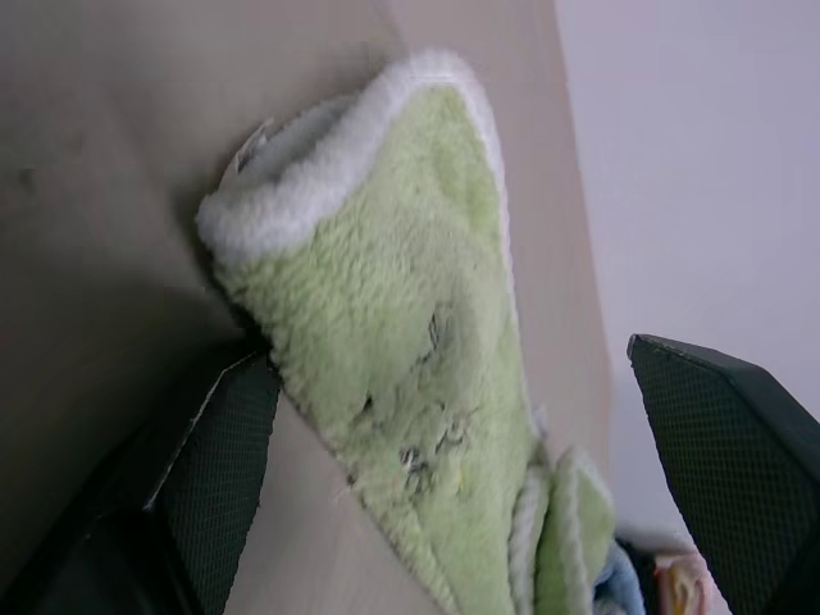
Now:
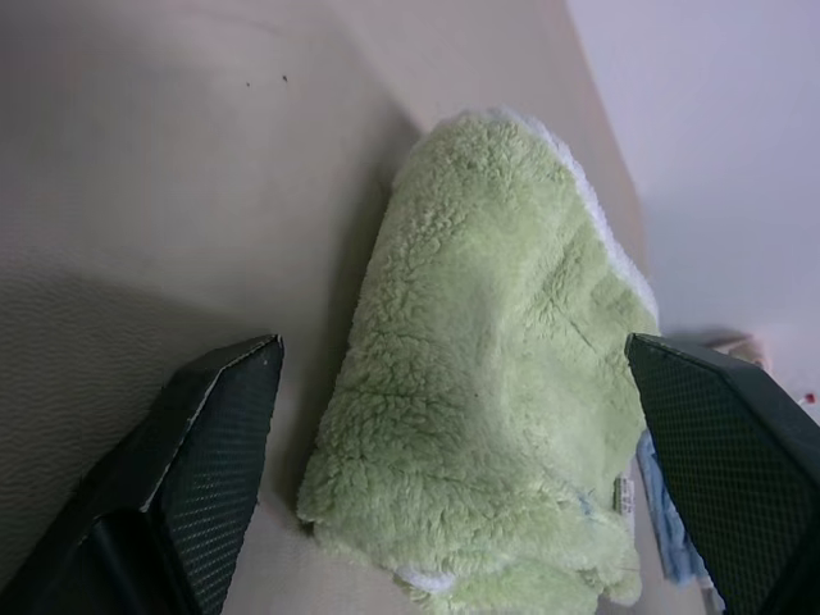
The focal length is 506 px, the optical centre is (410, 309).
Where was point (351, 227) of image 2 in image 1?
hidden
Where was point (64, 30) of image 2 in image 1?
out of view
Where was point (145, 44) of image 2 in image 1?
out of view
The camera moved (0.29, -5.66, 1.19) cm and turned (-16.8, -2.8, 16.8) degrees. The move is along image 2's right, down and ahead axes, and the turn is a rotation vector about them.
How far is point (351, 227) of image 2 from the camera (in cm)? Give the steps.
Same point in image 1: hidden, so can't triangulate
Depth ≈ 12.9 cm
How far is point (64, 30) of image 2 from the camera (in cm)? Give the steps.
Same point in image 1: out of view, so can't triangulate
Depth ≈ 7.5 cm
